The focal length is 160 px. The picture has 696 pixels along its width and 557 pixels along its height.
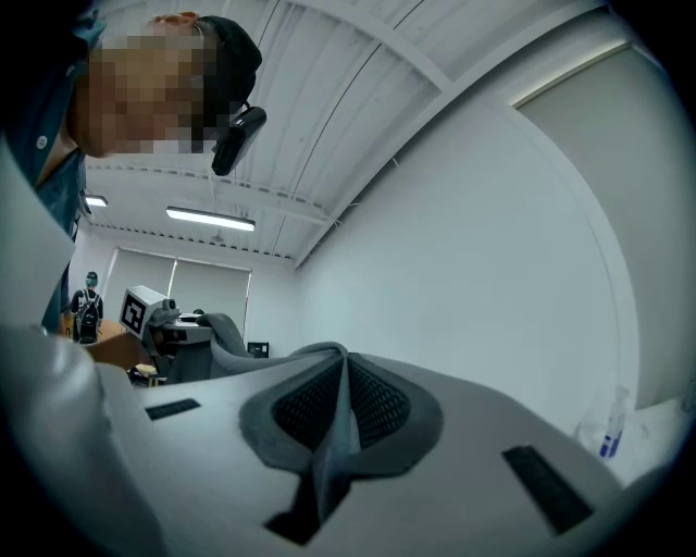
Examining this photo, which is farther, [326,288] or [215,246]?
[215,246]

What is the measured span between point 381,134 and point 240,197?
60.86 inches

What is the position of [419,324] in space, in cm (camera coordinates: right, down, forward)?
(41.3, 28.0, 91.7)

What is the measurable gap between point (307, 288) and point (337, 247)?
120.6cm

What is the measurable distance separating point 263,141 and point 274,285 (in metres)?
2.626

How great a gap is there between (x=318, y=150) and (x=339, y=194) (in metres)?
0.567

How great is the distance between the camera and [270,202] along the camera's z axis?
1.674 metres

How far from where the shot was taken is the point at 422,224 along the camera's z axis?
98.2 cm

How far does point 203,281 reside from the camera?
2647mm

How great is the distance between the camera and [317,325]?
2.272 meters

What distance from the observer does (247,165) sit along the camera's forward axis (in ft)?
4.307

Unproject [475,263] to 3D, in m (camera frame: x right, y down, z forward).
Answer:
(0.603, -0.067, 0.675)

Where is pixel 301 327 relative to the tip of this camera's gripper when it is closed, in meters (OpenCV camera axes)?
(-0.878, 0.874, 2.790)

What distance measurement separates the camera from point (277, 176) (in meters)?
1.499

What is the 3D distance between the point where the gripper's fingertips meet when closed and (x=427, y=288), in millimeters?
917

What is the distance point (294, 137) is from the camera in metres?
1.123

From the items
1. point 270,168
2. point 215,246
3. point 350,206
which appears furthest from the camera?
point 215,246

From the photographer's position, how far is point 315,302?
242.2cm

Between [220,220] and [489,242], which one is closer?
[489,242]

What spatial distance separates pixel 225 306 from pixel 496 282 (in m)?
3.788

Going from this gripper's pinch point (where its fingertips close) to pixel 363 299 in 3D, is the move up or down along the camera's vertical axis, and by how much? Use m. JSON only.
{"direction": "down", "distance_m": 0.139}

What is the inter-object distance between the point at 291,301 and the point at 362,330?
89.06 inches

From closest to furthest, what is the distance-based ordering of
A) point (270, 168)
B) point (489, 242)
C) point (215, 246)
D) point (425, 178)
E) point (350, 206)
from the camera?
1. point (489, 242)
2. point (425, 178)
3. point (270, 168)
4. point (350, 206)
5. point (215, 246)

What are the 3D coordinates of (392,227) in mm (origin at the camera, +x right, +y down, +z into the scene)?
(329, -389, 1231)

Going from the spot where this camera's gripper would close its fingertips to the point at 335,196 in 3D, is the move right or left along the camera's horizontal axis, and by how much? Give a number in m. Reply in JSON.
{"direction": "left", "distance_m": 0.162}

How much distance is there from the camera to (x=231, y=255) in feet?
9.437
